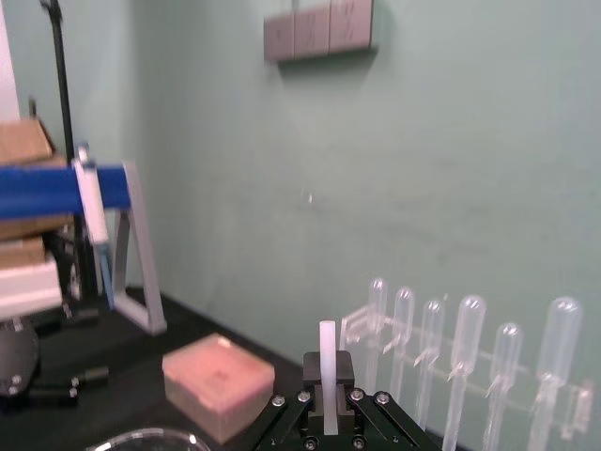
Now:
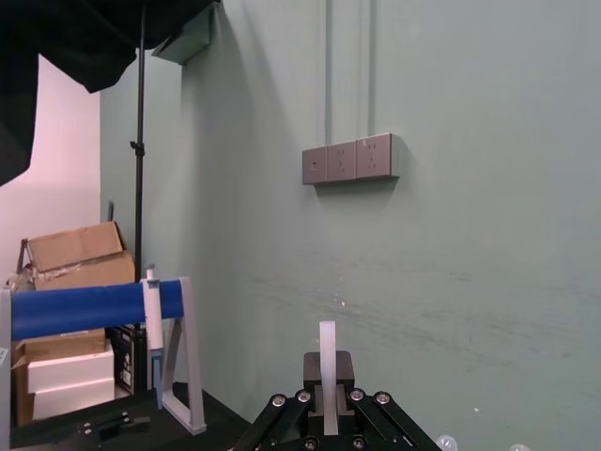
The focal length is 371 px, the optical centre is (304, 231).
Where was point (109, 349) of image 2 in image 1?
[51, 261]
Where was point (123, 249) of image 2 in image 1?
[53, 151]
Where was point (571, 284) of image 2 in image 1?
[560, 163]
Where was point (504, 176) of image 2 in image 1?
[503, 42]
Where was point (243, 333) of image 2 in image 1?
[200, 236]
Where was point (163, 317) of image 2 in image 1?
[106, 206]
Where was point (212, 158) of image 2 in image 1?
[152, 35]
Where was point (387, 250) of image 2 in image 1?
[361, 136]
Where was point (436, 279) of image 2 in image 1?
[414, 166]
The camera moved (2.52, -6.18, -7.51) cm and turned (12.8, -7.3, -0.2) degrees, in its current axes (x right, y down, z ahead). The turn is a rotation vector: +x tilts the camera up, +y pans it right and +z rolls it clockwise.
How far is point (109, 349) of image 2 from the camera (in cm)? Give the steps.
In image 1: (51, 261)
Lens distortion: small
Corrected for the turn = (51, 261) rotated by (-12.8, 7.3, 0.2) degrees = (106, 341)
Shift in y = 341 − 349 = -8 px, too small to triangulate
Depth ≈ 163.3 cm
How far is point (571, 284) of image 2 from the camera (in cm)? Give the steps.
In image 1: (560, 163)
Lens distortion: small
Corrected for the turn = (560, 163) rotated by (-12.8, 7.3, 0.2) degrees = (632, 245)
Shift in x = 632 − 571 = 61 px
Pixels from centre = 632 − 304 = 328 px
Depth = (focal length × move right − pixels from centre × move ahead) / shift = (371 × 2.52 − 328 × (-7.51)) / 61 = (934.92 − (-2463.28)) / 61 = 3398.2 / 61 = 55.7 cm
